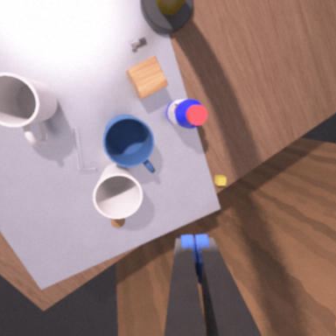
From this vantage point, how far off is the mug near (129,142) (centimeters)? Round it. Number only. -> 44
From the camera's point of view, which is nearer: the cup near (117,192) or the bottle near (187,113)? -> bottle
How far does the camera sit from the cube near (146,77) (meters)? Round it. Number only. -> 0.38
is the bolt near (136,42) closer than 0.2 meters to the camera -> no
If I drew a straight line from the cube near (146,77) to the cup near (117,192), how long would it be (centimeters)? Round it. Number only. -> 21
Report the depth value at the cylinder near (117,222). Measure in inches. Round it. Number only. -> 18
